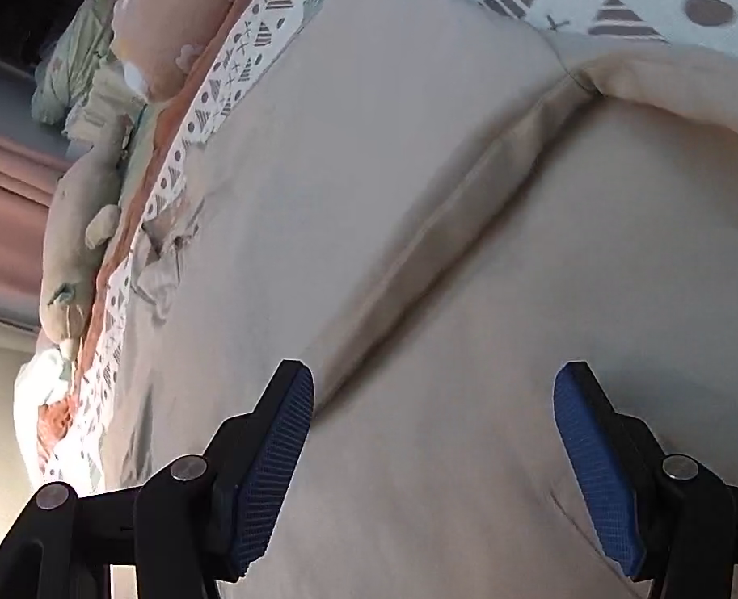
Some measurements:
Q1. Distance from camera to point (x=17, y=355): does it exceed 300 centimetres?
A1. no

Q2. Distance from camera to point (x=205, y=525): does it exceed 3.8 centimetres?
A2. yes

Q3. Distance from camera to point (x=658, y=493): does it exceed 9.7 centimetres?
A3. no

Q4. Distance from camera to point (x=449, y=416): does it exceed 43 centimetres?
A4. no

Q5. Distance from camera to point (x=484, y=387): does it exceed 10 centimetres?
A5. yes

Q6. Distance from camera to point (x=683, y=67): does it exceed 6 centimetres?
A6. yes

